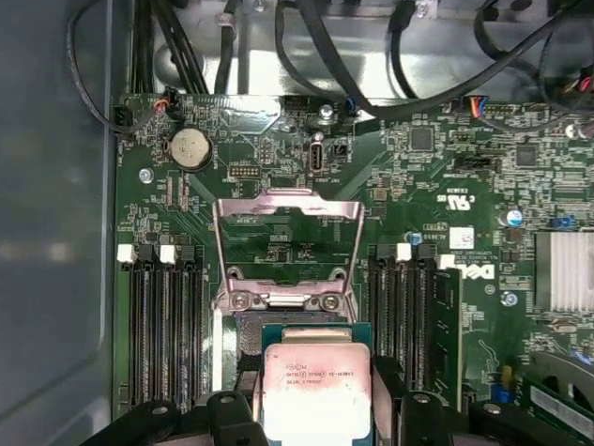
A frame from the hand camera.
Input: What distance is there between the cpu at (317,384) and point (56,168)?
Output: approximately 13.8 centimetres
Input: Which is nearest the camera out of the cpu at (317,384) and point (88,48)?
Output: the cpu at (317,384)
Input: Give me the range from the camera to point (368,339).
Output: approximately 15.4 centimetres
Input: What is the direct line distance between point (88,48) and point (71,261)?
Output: approximately 9.9 centimetres
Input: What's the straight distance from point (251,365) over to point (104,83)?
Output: approximately 15.7 centimetres
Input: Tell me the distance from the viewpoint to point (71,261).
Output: approximately 16.2 centimetres
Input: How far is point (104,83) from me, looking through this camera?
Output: approximately 18.9 centimetres
